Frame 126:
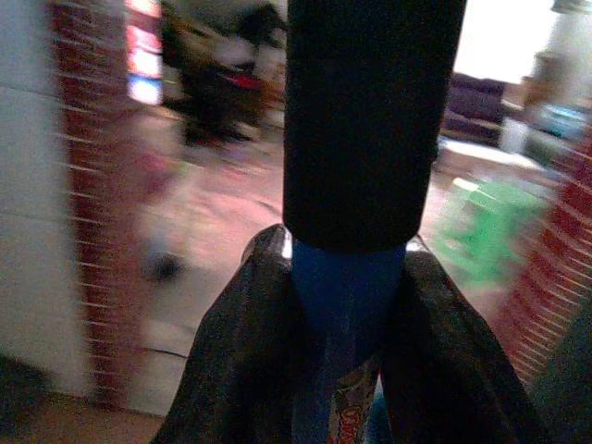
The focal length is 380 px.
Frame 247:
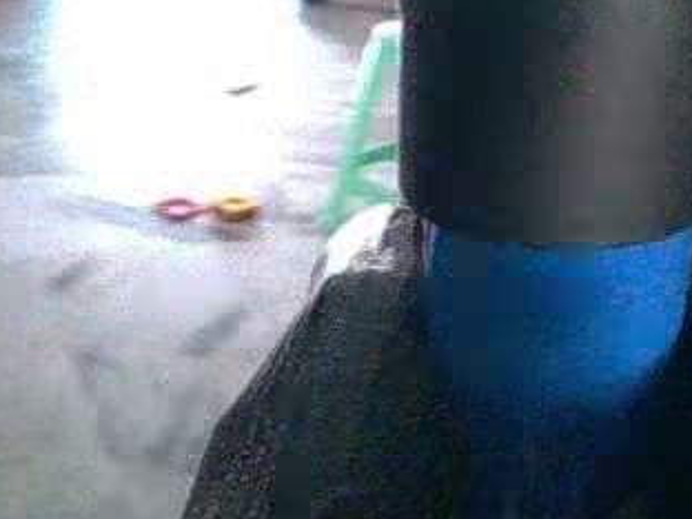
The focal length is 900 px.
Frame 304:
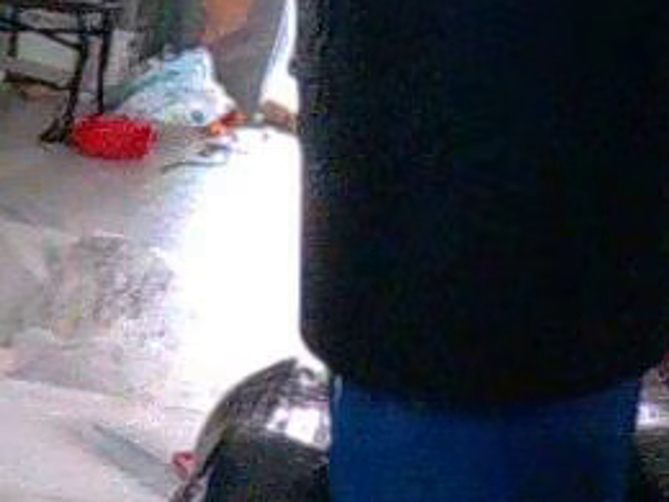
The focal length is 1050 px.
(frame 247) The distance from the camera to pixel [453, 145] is 2.4 in.
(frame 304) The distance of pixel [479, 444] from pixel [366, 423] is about 0.3 in.
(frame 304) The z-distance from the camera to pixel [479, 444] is 2.4 in.
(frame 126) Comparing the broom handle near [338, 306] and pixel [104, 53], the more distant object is pixel [104, 53].
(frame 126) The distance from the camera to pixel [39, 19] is 20.1 in.
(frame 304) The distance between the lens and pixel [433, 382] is 2.3 in.
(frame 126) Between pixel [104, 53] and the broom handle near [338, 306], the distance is 26.4 in.
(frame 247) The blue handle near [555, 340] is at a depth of 2.5 in.
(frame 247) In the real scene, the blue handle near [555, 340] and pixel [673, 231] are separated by 0.4 in, point to point.
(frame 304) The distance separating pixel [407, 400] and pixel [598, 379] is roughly 0.4 in.
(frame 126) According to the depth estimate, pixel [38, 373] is 34.8 in from the camera.
